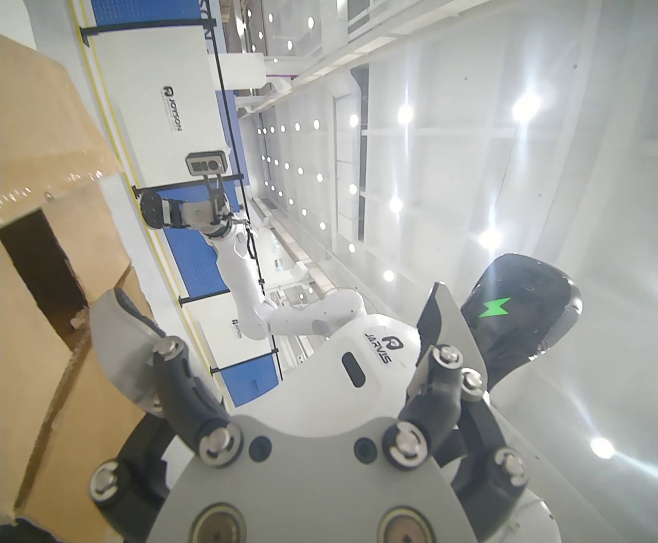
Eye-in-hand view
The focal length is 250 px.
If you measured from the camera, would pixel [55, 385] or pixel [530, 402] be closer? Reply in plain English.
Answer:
Going with pixel [55, 385].
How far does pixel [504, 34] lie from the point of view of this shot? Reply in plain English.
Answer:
It's about 328 cm away.
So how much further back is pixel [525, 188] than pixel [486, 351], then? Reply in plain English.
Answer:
Estimated 343 cm.
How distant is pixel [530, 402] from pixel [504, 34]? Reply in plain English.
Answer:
Around 625 cm.
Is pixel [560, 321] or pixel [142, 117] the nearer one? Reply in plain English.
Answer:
That's pixel [560, 321].
